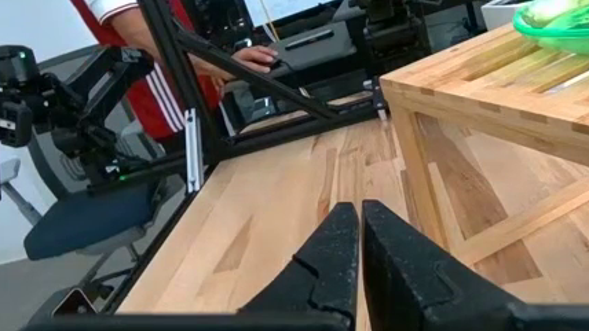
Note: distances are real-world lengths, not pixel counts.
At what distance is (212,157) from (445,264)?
0.782 metres

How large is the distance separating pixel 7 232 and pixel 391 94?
139.83 inches

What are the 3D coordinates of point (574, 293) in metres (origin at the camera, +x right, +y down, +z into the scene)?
(0.191, 0.087, 0.297)

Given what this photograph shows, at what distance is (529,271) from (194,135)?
597 millimetres

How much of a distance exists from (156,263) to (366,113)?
0.420 metres

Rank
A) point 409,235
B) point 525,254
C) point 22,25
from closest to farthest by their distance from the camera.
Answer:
point 409,235 → point 525,254 → point 22,25

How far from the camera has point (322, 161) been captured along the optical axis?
66.8cm

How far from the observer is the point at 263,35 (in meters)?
3.571

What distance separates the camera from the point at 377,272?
3.27 inches

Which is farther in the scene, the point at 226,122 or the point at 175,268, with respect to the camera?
the point at 226,122

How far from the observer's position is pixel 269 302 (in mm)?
62

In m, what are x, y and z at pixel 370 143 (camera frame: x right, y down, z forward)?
(0.115, -0.034, 0.666)

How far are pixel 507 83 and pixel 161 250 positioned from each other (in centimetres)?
47.8

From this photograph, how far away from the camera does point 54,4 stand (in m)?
2.860

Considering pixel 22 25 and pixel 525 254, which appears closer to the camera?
pixel 525 254

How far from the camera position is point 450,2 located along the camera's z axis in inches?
39.15

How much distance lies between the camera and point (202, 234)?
58.4 centimetres

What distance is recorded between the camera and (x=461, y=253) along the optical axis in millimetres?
369

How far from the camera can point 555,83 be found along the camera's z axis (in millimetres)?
200

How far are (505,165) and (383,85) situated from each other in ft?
0.803

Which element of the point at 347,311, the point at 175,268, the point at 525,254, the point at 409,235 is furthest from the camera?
the point at 175,268

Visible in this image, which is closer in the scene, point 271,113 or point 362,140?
point 362,140

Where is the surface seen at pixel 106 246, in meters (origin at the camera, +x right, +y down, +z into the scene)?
(-0.716, 0.308, 1.747)
